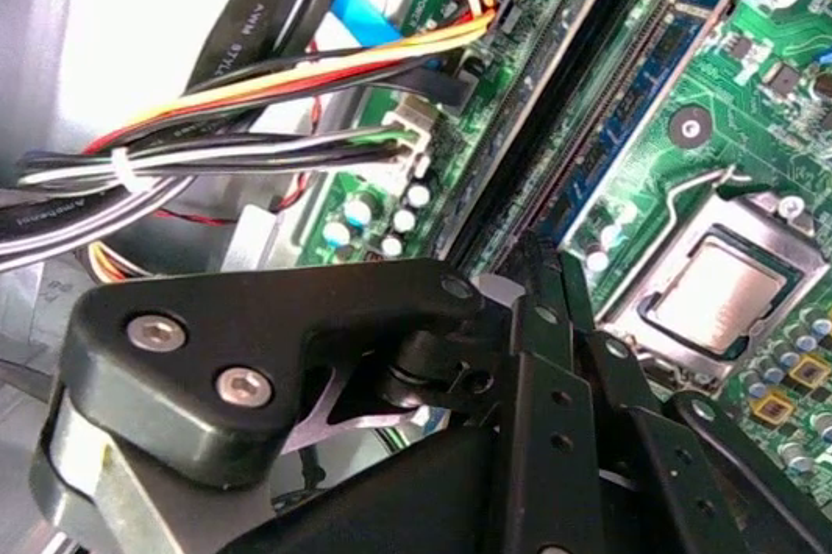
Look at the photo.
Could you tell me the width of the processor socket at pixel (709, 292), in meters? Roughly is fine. 0.06 m
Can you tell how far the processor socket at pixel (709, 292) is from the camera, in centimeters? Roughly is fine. 19 cm
